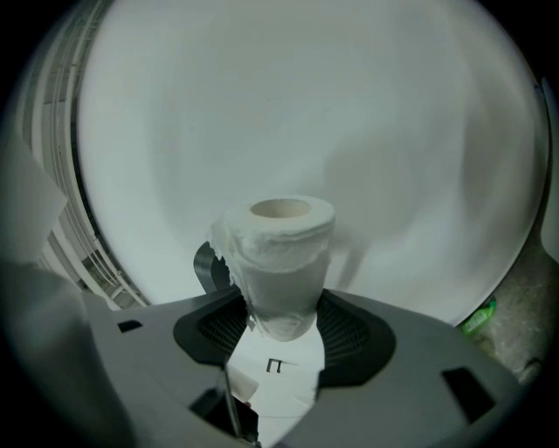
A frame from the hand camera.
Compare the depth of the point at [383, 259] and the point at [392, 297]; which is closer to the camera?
The closer one is the point at [383, 259].

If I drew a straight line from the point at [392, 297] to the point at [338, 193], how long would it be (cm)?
25.1 centimetres

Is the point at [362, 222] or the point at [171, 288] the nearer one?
The nearer one is the point at [362, 222].

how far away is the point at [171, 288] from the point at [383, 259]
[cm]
Somewhere around 63.1 centimetres.

